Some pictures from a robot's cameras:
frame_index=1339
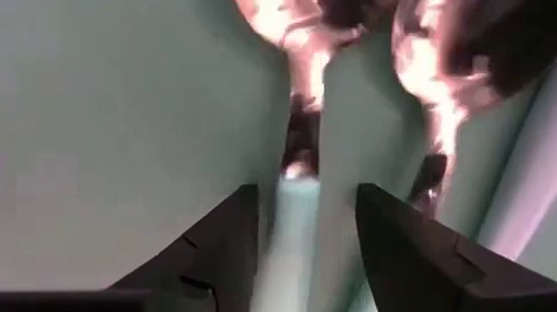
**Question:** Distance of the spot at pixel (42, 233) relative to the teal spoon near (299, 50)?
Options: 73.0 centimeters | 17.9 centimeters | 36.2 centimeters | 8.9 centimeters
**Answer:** 8.9 centimeters

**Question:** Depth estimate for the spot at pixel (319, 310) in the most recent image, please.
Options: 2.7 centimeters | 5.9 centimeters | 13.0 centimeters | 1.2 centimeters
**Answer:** 13.0 centimeters

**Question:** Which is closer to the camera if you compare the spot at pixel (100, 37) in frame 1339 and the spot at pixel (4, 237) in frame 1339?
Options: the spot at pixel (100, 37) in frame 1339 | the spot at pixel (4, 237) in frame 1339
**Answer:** the spot at pixel (100, 37) in frame 1339

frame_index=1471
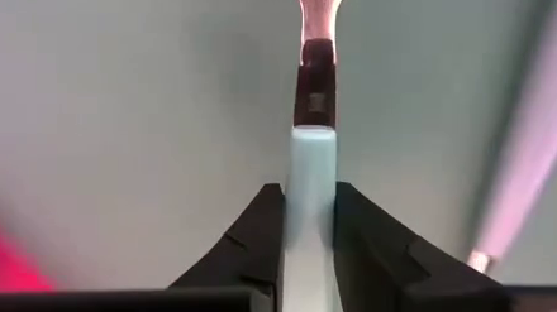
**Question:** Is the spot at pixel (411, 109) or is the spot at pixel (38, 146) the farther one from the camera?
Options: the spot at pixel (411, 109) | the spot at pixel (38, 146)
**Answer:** the spot at pixel (38, 146)

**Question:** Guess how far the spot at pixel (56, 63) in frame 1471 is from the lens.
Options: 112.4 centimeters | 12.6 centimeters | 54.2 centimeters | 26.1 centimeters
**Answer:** 12.6 centimeters

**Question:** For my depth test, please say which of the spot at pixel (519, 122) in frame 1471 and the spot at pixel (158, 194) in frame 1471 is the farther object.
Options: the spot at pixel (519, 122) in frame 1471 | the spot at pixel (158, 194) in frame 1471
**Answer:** the spot at pixel (158, 194) in frame 1471

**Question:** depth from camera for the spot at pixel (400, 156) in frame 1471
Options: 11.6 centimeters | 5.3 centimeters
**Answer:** 11.6 centimeters

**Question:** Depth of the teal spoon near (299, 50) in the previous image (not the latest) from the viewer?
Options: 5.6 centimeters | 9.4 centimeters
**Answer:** 9.4 centimeters

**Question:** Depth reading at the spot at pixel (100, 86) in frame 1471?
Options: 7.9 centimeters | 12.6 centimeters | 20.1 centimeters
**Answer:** 12.6 centimeters

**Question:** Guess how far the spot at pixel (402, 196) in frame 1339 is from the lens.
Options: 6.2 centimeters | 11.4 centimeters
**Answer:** 11.4 centimeters

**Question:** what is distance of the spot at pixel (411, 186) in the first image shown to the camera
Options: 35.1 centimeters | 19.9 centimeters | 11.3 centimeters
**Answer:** 11.3 centimeters

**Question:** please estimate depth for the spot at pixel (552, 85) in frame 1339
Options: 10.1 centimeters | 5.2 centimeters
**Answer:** 10.1 centimeters

